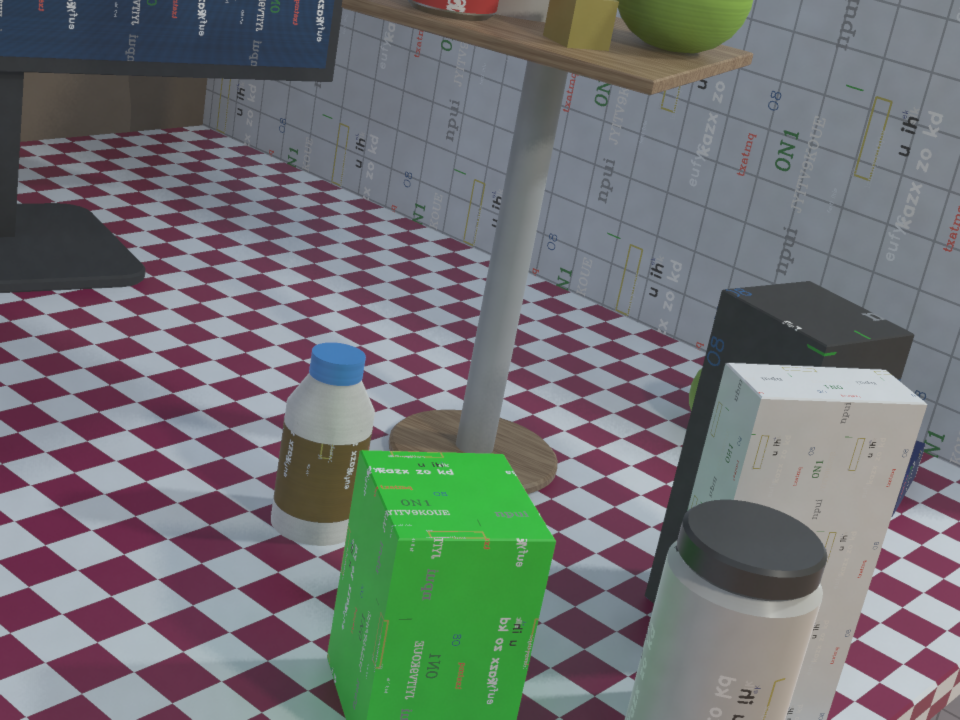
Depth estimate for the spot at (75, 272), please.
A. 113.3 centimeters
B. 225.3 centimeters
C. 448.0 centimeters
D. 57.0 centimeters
A

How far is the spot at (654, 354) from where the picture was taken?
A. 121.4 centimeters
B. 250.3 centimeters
A

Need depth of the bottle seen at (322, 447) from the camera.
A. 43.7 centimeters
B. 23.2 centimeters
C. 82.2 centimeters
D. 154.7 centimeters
C

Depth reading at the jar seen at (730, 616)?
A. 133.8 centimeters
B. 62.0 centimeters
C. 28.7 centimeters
B

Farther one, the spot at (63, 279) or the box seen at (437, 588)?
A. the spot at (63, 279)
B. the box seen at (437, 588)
A

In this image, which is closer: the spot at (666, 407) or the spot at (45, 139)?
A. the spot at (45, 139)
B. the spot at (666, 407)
B

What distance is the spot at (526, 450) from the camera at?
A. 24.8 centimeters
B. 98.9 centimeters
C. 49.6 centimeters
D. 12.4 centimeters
B

